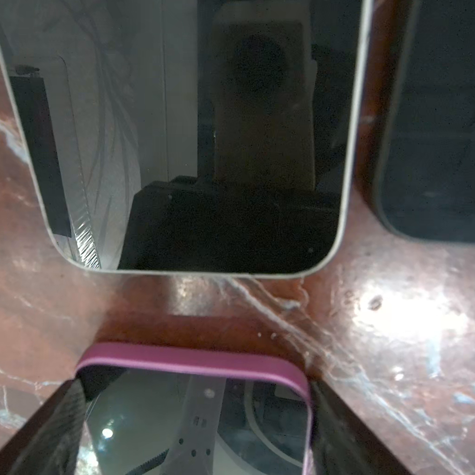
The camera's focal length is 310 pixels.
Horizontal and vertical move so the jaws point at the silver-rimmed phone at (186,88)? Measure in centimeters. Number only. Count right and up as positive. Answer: [-0.1, +8.2]
